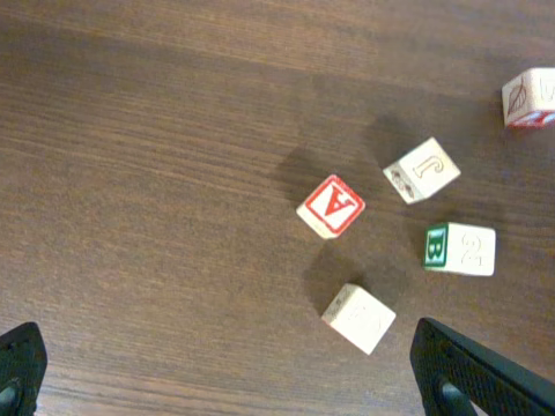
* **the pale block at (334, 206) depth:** 24 centimetres
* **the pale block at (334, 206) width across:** 4 centimetres
